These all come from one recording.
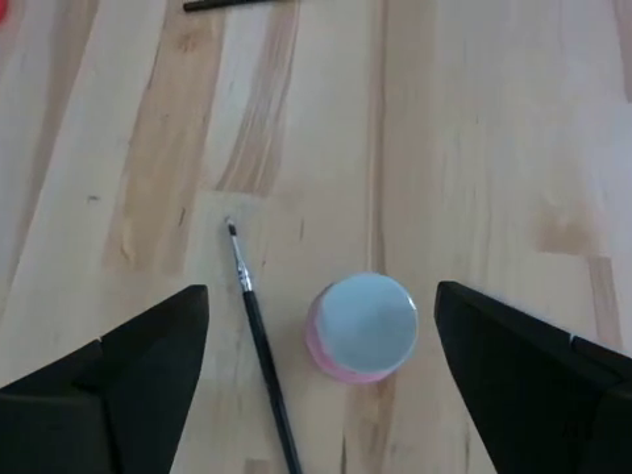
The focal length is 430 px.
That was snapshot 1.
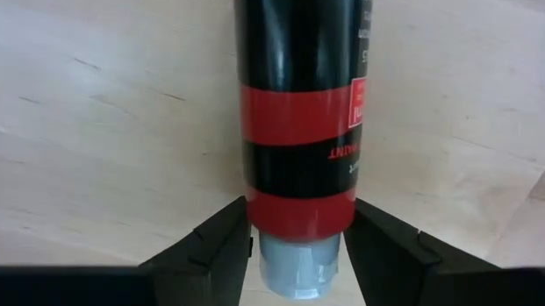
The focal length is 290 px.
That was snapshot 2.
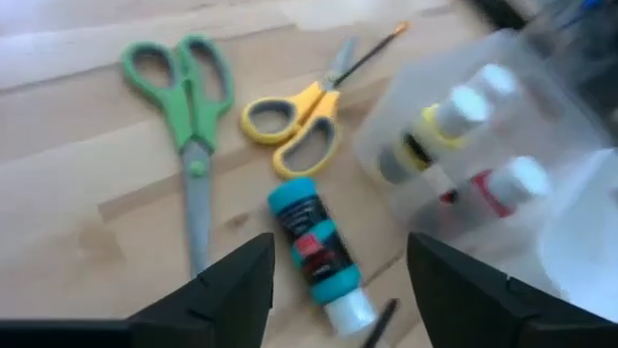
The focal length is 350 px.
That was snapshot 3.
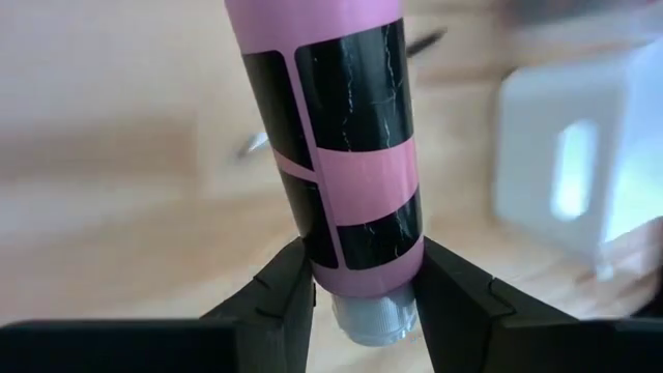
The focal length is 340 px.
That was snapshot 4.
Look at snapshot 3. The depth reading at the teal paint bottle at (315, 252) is 217 mm.
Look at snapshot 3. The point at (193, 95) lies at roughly 258 mm from the camera.
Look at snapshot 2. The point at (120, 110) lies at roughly 101 mm from the camera.
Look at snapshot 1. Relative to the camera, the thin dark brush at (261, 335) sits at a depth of 209 mm.
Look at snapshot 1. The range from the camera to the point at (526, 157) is 244 mm.
